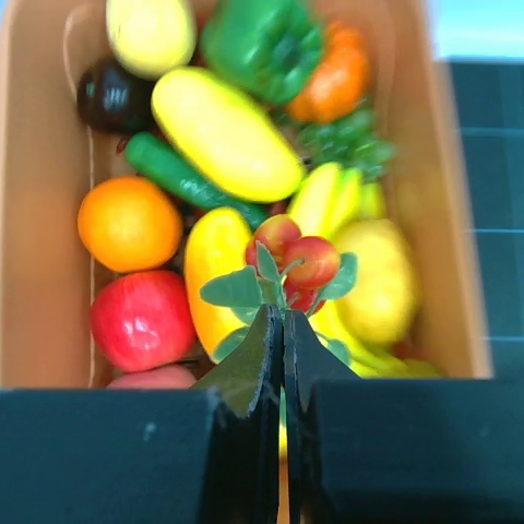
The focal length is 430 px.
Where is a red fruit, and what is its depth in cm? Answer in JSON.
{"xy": [142, 326], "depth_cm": 30.6}
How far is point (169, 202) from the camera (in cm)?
32.1
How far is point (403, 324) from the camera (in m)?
0.296
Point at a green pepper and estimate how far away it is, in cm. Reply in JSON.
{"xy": [261, 44], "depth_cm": 26.3}
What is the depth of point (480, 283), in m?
0.420
